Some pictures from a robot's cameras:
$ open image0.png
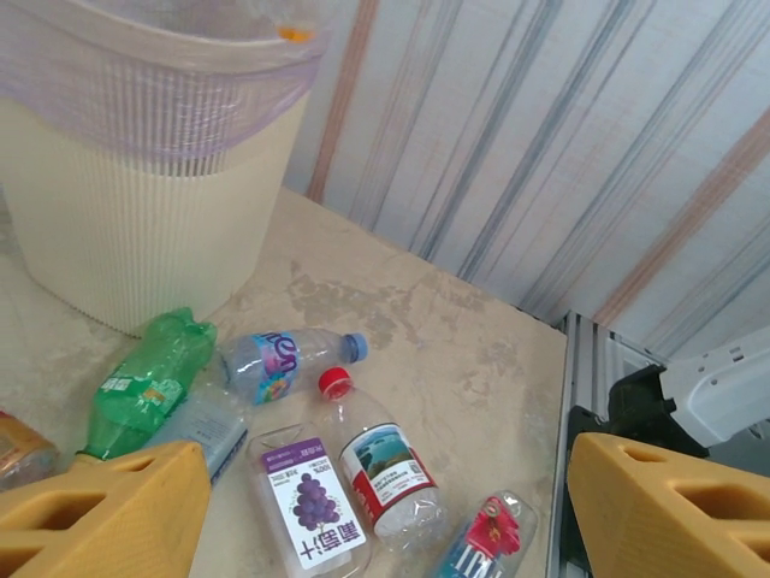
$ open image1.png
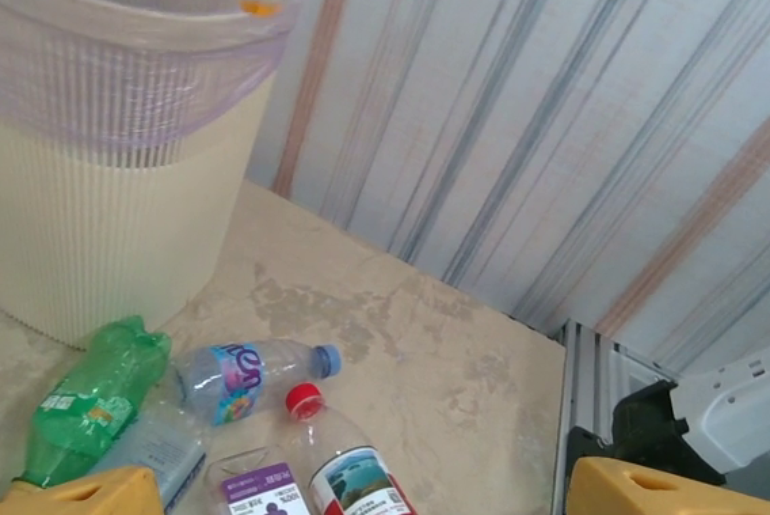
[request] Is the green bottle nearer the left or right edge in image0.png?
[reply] left
